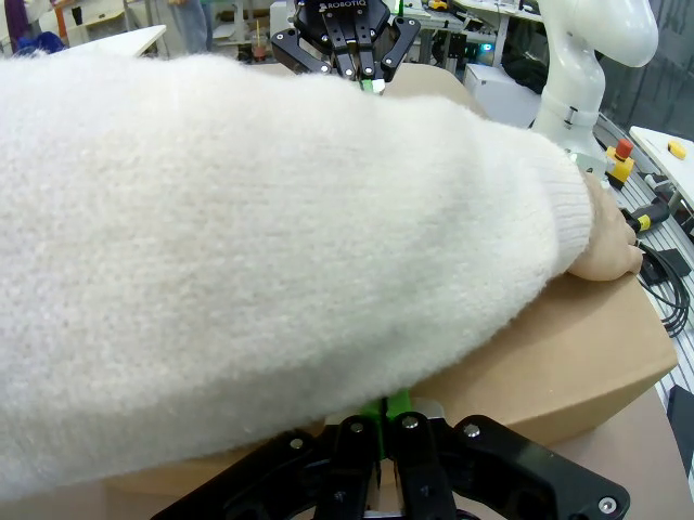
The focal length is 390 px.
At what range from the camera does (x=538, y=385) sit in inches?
6.48

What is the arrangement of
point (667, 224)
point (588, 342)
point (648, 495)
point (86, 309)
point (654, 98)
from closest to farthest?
point (86, 309), point (588, 342), point (648, 495), point (667, 224), point (654, 98)

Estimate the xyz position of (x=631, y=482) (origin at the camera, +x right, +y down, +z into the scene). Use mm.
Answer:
(221, 169, 211)

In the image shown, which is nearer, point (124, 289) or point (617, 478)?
point (124, 289)

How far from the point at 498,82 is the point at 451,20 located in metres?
0.423

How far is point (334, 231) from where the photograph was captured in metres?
0.082

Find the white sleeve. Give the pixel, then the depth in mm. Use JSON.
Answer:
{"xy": [271, 237], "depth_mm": 76}

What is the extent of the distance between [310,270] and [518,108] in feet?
6.691

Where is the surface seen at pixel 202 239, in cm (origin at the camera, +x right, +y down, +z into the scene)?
(-2.7, -0.5, 7.0)

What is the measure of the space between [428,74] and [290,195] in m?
0.702

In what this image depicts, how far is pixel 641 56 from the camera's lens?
0.400 meters

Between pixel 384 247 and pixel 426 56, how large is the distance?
2.471 meters

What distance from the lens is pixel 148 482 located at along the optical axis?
18.5 cm

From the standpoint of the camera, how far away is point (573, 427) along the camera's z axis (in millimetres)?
205

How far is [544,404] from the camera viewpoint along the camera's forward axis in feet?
0.519

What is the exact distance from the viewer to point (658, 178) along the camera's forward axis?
0.972 meters

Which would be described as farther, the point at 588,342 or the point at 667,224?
the point at 667,224

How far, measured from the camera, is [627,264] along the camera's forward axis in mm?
205
